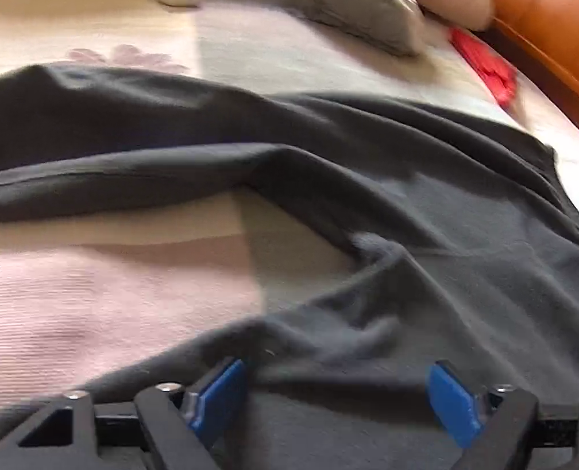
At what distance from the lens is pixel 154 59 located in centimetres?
31.3

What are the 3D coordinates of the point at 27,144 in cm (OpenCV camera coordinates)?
(-13.7, -4.9, 19.0)

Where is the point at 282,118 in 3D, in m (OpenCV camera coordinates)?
(-0.005, -0.072, 0.257)

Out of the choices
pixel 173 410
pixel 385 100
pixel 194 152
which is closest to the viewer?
pixel 173 410

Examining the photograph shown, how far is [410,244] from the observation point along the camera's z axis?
0.231 m

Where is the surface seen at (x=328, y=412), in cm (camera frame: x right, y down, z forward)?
(1.4, 6.7, 15.3)

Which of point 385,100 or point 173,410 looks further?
point 385,100

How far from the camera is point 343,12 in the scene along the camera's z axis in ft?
1.537

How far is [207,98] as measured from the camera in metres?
0.242

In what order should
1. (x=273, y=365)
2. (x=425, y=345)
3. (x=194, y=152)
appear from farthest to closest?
1. (x=194, y=152)
2. (x=425, y=345)
3. (x=273, y=365)

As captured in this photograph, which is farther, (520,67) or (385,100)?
(520,67)

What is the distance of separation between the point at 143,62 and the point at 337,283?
235mm

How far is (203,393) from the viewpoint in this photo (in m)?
0.103

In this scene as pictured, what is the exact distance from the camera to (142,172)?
0.636 feet

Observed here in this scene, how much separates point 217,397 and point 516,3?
110.7cm

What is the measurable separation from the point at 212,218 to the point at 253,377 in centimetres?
8.8

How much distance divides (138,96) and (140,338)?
13.7cm

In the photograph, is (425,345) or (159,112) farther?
(159,112)

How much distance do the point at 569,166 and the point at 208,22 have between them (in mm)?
476

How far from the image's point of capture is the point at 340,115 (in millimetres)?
282

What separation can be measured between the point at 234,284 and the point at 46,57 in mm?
249

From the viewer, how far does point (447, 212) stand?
10.50 inches

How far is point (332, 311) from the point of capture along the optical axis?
0.602 feet
